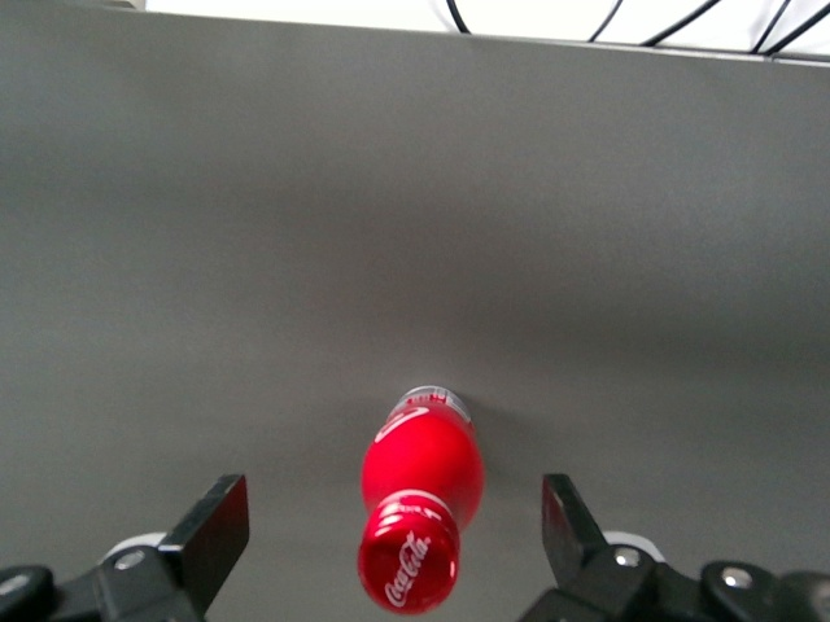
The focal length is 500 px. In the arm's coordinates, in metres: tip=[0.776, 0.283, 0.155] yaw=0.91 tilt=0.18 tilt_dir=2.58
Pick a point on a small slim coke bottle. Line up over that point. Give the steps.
Small slim coke bottle: at (422, 463)
Where the gripper would land: (389, 483)
Gap right in the image ≈ 0.009 m
Gap up in the image ≈ 0.000 m
Image right, in the arm's axes = (cos(yaw), sin(yaw)) = (cos(0.91), sin(0.91)) = (0.614, 0.790)
Image up, in the arm's axes = (-sin(yaw), cos(yaw)) = (-0.790, 0.614)
Move = gap right × image right + gap up × image up = 0.009 × (0.614, 0.790) + 0.000 × (-0.790, 0.614) = (0.006, 0.007) m
New position = tip + move = (0.776, 0.283) + (0.006, 0.007) = (0.782, 0.290) m
Distance to move = √(0.006² + 0.007²) = 0.009 m
Lined up before the move (within 0.02 m)? 0.009 < 0.02, so yes
